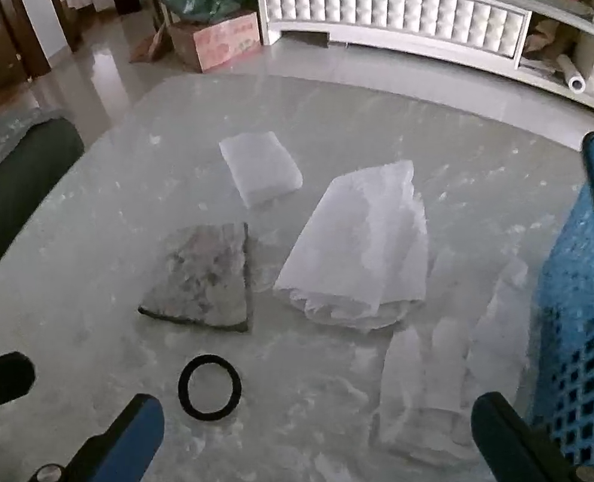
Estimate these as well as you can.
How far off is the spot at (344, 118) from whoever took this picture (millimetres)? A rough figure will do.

392 millimetres.

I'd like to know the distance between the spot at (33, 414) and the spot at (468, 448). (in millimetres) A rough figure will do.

They're about 324 millimetres apart.

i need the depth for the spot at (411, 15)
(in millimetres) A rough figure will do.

1208 millimetres from the camera.

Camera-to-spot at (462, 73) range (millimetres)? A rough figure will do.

Close to 1284 millimetres.

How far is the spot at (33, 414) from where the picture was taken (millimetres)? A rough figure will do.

About 216 millimetres.

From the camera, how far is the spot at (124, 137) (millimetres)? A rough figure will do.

I'd say 424 millimetres.

